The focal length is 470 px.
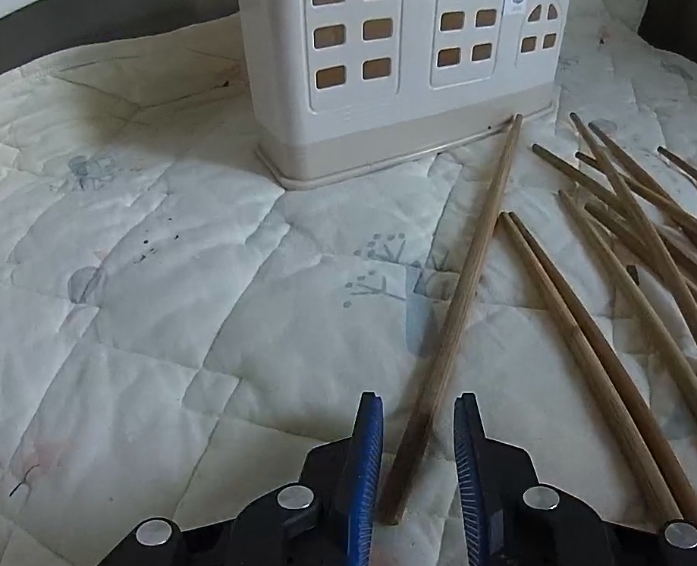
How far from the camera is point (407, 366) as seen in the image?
148mm

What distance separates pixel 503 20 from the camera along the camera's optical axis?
8.09 inches

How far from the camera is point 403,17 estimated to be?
0.182 metres

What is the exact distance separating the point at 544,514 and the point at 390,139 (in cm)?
19.2

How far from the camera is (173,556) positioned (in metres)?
0.065

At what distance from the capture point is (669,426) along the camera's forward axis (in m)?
0.121

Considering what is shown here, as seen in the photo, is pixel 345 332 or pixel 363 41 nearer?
pixel 345 332

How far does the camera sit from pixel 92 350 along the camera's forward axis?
0.526ft

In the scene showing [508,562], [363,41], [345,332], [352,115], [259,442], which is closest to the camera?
[508,562]

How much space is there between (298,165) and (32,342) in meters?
0.146

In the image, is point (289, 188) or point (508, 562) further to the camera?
point (289, 188)

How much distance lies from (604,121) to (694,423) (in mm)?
223

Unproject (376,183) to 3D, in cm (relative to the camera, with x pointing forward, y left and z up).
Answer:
(22.0, -1.3, 4.8)

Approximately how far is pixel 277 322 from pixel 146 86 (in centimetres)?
22.2

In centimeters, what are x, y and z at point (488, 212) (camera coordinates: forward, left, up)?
(19.5, -6.0, 3.1)

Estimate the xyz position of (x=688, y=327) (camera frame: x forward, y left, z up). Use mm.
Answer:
(142, -128, -17)

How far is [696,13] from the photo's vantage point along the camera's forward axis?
439 mm

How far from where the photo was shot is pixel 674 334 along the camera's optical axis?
14.5 cm

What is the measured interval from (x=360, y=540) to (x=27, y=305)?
18.8cm

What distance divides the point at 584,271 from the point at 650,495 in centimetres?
9.5

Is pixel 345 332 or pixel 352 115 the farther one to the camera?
pixel 352 115

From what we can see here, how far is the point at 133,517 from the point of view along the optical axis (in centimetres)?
11.6

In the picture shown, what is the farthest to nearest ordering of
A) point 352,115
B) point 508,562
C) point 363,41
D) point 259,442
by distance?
point 352,115 > point 363,41 > point 259,442 > point 508,562
